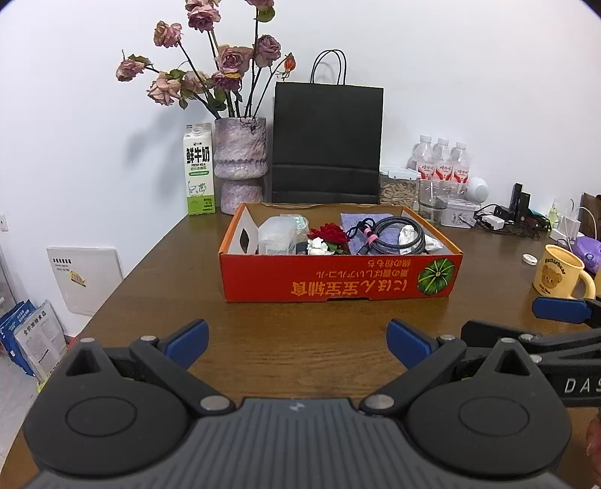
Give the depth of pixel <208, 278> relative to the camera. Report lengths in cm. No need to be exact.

42

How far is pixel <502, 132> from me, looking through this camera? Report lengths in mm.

670

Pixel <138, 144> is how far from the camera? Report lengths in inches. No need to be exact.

28

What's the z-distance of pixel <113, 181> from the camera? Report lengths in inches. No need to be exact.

29

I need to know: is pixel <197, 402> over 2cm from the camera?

yes

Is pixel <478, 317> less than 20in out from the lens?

yes

